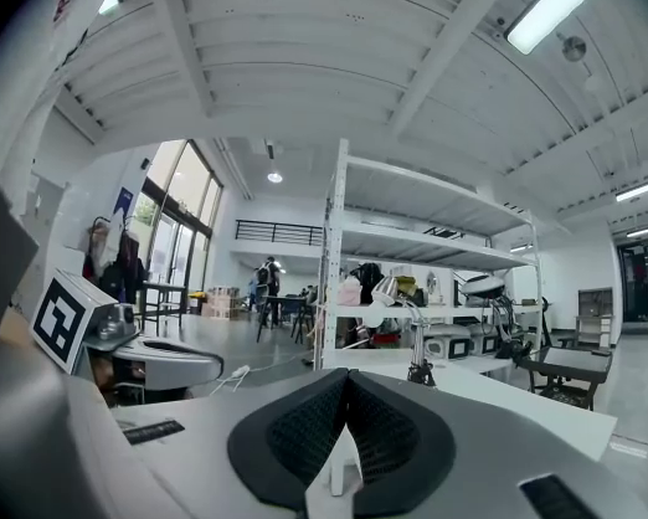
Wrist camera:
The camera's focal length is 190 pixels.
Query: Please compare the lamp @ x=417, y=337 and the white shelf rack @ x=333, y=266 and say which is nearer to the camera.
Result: Looks like the lamp.
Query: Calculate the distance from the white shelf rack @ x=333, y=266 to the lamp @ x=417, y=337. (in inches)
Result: 19.4 in
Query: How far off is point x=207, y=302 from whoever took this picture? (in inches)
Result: Its depth is about 191.9 in.
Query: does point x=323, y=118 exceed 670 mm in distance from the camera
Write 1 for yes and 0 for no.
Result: 1
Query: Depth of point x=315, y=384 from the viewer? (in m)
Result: Roughly 0.085 m.
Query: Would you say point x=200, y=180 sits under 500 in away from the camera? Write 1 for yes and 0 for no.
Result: 1
